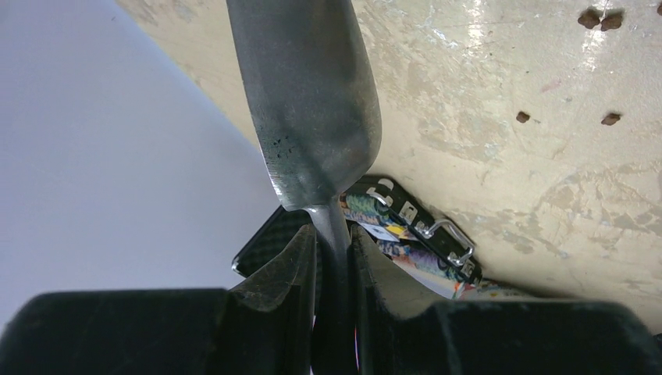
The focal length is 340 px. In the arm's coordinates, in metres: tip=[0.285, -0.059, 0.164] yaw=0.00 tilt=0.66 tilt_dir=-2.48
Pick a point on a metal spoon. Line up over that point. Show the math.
Metal spoon: at (312, 94)
Spot straight below the gripper: (476, 18)
Error right in the image ≈ -0.022 m
Error up in the image ≈ 0.067 m (measured in the arm's xy plane; from this camera angle, the point appears below the landing spot)
Image right, in the arm's axes = (cos(yaw), sin(yaw)) = (cos(0.00), sin(0.00)) = (1.000, 0.000)
Image up, in the arm's axes = (-sin(yaw), cos(yaw)) = (0.000, 1.000)
Move = error right · image right + error up · image up = -0.022 · (1.000, 0.000) + 0.067 · (0.000, 1.000) = (-0.022, 0.067) m
Goal = tip + move = (0.285, -0.059) + (-0.022, 0.067) = (0.263, 0.008) m
Distance to move = √((-0.022)² + 0.067²) = 0.071 m
Lined up before moving (within 0.02 m)? 0.071 ≥ 0.02, so no
